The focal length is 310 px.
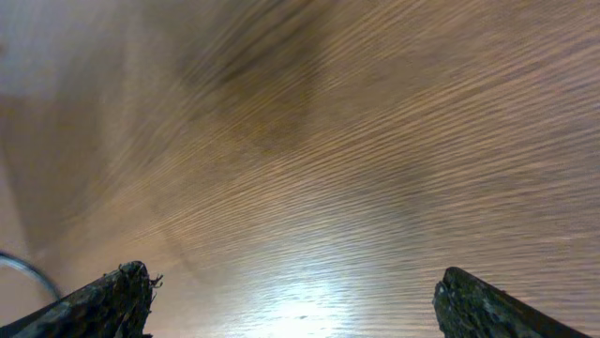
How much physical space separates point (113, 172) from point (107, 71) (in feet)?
0.371

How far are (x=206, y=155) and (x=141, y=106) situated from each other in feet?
0.356

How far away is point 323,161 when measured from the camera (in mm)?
176

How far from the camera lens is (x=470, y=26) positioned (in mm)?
123

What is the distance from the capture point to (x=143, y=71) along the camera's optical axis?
11.14 inches

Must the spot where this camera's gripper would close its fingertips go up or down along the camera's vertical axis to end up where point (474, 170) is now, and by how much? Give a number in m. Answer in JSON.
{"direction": "up", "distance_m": 0.034}

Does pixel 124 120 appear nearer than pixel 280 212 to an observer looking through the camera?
No

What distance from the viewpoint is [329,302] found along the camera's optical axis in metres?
0.188

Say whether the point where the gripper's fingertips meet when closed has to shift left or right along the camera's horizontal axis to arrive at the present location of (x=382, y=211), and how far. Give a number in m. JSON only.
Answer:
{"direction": "right", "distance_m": 0.044}

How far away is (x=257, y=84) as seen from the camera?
198 mm

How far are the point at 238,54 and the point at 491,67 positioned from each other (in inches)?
5.88

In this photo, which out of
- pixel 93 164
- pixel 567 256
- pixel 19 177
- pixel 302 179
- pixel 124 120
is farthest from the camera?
pixel 19 177

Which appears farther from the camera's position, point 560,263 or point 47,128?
point 47,128

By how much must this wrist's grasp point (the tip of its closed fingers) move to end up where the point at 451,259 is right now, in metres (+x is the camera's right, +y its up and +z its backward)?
(0.072, -0.008, -0.046)

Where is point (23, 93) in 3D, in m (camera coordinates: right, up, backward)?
(-0.491, 0.134, -0.541)

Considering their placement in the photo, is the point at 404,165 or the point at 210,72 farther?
the point at 210,72

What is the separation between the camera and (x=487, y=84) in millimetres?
123

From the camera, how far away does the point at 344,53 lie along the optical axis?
0.520 feet

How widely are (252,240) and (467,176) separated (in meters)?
0.149

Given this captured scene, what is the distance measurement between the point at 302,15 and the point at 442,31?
78 millimetres

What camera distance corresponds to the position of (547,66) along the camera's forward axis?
11.1 centimetres

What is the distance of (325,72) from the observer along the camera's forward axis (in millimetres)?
167

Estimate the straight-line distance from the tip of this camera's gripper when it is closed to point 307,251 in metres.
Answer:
0.100

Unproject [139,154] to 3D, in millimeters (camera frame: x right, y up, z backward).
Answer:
(-162, 14, -310)

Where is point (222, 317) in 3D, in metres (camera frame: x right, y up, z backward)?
(-0.064, -0.129, -0.260)

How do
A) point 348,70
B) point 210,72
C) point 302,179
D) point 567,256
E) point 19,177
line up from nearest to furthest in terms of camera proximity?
point 567,256 < point 348,70 < point 302,179 < point 210,72 < point 19,177

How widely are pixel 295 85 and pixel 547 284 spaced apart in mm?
151
